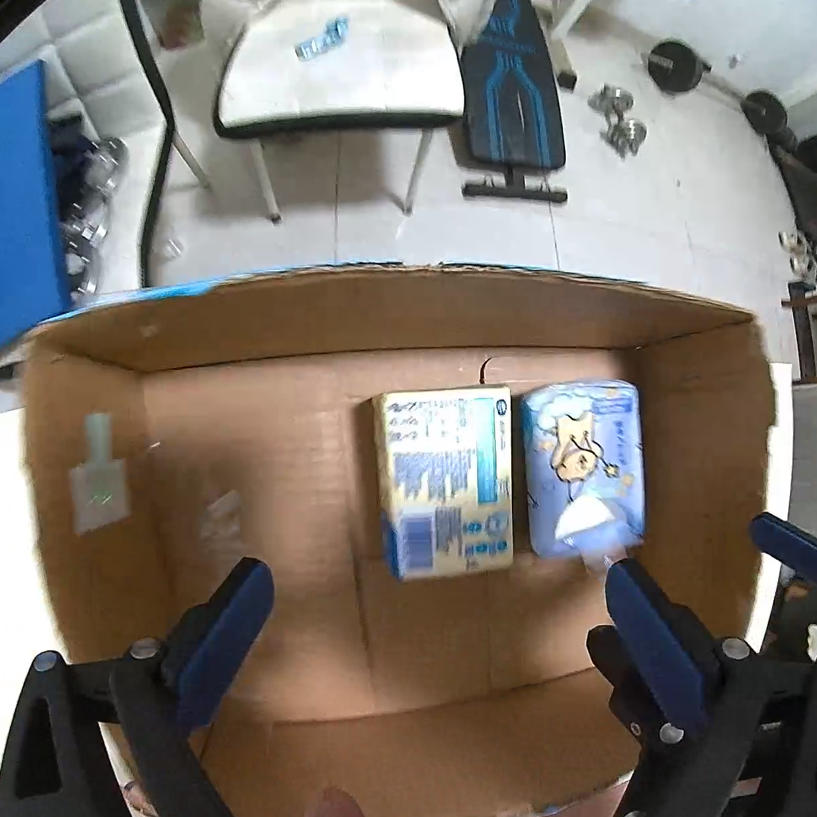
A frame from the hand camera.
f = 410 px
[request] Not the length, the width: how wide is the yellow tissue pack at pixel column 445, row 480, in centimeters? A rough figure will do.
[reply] 6 cm
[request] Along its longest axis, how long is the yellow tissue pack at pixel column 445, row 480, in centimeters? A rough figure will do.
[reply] 9 cm
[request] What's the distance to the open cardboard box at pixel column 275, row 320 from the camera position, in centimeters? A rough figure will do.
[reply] 14 cm
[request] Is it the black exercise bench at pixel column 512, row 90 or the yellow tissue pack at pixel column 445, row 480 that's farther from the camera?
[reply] the black exercise bench
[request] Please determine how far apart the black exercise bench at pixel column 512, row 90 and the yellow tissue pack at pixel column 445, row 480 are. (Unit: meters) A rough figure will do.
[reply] 1.07 m
